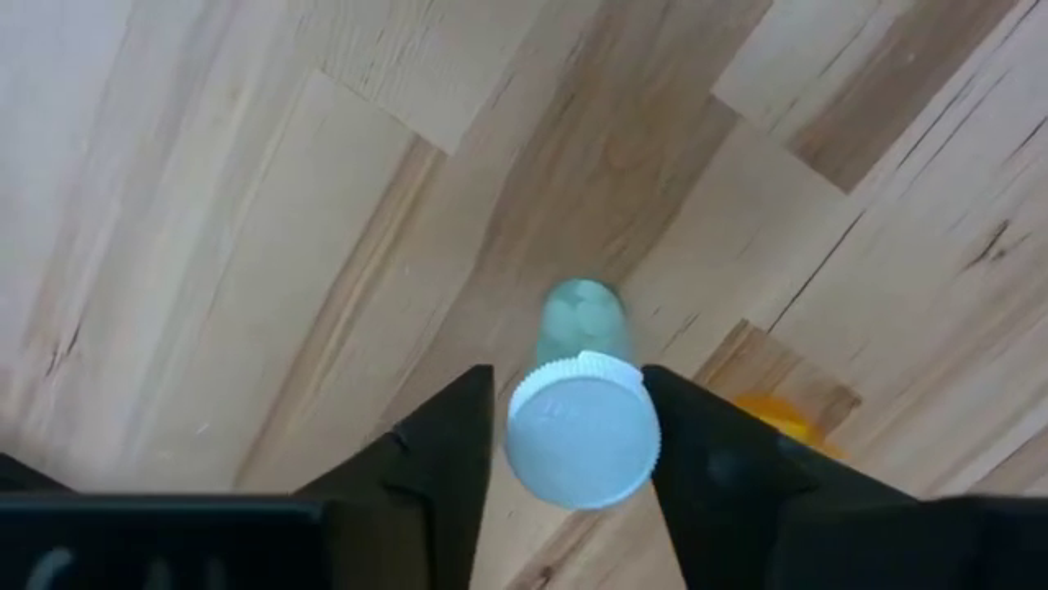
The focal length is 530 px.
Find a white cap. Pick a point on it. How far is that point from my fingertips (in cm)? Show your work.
Where the fingertips would meet: at (576, 391), depth: about 11.0 cm
White cap: at (583, 420), depth: about 8.3 cm
Ahead = object depth - fingertip depth = 8.3 - 11.0 = -2.7 cm
Right of the fingertips: about -0.1 cm
Down from the fingertips: about 0.0 cm
Straight-line distance = sqrt(ahead^2 + right^2 + down^2) = sqrt((-2.7)^2 + (-0.1)^2 + 0.0^2) = 2.7 cm
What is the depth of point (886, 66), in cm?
12.6
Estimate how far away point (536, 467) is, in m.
0.09
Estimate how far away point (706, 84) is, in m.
0.13
